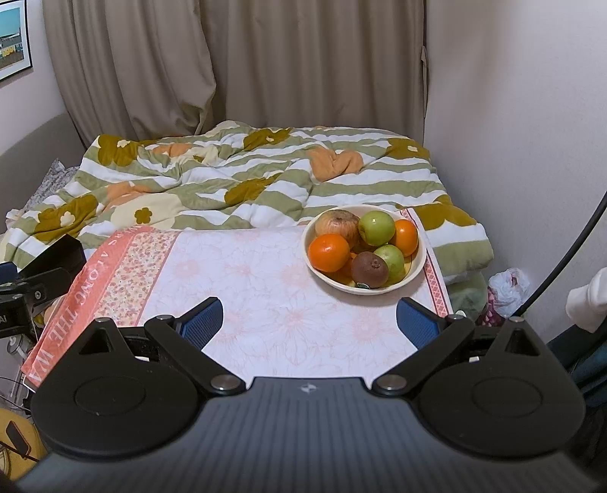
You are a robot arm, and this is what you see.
- is the brown kiwi at (370,269) more than 1in across
[A] No [B] Yes
- [B] Yes
- Could you work out how the fruit bowl at (418,259) must move to reach the brown kiwi at (370,269), in terms of the camera's left/right, up/down and forward/back?
[A] right 3.6in / down 0.3in / back 2.4in [B] left 3.6in / down 0.3in / back 2.4in
- [B] left 3.6in / down 0.3in / back 2.4in
